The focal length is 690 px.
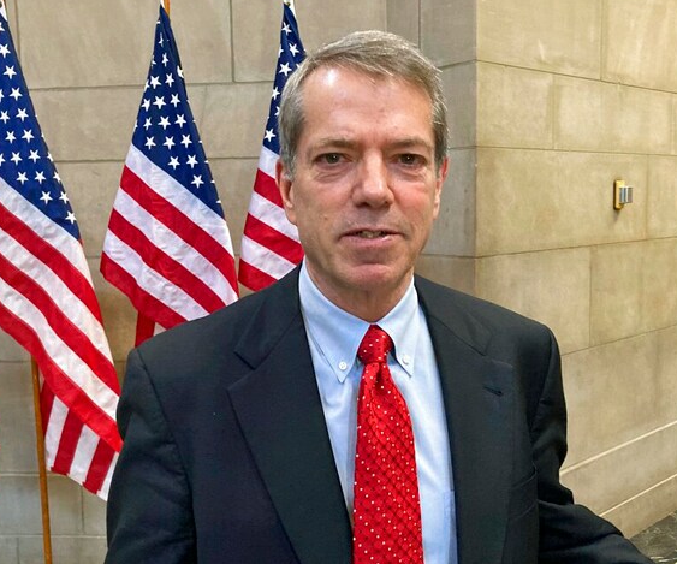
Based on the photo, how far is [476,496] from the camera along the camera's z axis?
4.55ft

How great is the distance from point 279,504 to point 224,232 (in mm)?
2082

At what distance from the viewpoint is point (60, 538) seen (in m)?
3.92

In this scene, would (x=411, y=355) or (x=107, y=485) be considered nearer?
(x=411, y=355)

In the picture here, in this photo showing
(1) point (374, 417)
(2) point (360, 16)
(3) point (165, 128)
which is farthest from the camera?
(2) point (360, 16)

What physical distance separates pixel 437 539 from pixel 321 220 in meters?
0.68

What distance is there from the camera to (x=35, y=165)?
10.1ft

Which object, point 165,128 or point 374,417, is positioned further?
point 165,128

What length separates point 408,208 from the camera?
4.60ft

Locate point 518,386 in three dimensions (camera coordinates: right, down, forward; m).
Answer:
(0.41, 0.24, 1.56)

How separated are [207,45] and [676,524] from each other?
4.23 meters

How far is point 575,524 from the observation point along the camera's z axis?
4.99 feet

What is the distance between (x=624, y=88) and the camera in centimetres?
416

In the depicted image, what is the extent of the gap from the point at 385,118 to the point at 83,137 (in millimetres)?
2862

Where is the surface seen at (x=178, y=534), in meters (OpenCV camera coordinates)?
(-0.29, 0.46, 1.26)

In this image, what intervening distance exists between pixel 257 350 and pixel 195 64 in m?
2.76

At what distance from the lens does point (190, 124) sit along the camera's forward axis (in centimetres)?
319

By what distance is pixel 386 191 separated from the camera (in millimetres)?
1338

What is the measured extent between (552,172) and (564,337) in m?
0.95

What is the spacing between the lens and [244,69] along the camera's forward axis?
3.75 meters

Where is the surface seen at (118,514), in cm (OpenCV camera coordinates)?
(-42, 44, 131)

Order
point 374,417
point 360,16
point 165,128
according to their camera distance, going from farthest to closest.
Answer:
point 360,16, point 165,128, point 374,417

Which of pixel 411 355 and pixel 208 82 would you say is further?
pixel 208 82
